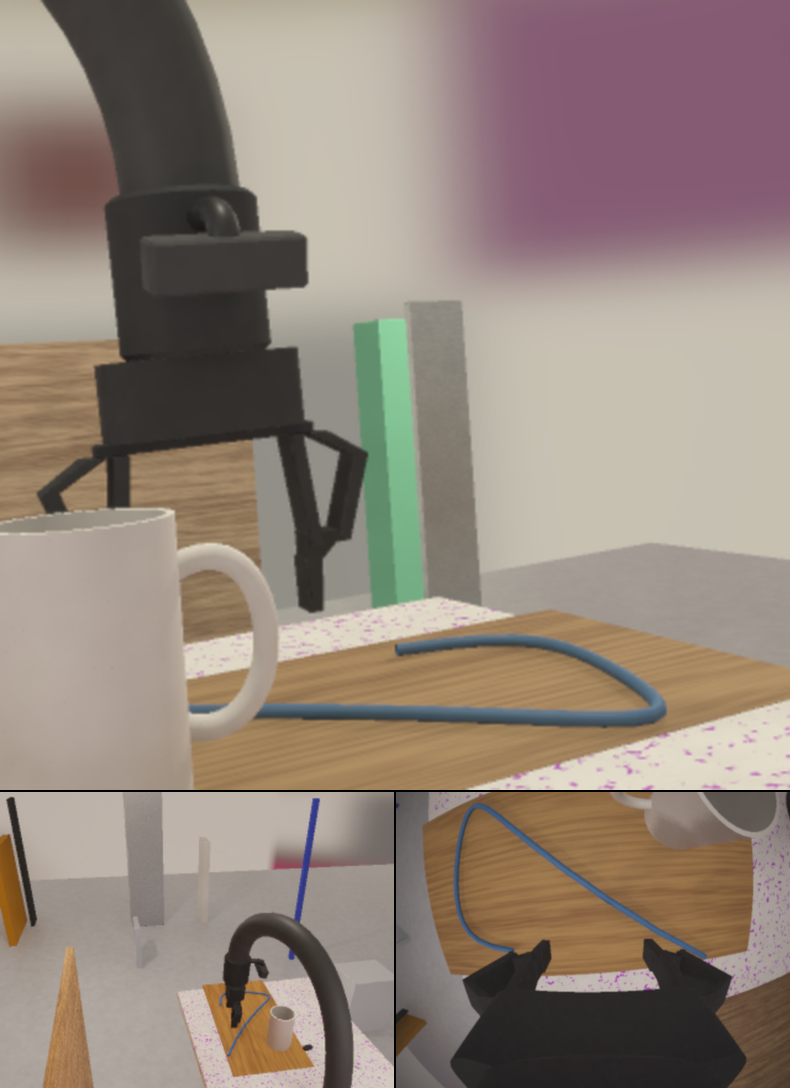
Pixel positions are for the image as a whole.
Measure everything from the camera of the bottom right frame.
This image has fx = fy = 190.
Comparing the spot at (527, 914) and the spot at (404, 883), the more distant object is the spot at (404, 883).
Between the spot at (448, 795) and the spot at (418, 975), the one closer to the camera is the spot at (448, 795).
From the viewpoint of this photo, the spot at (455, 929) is 21.3 cm away.
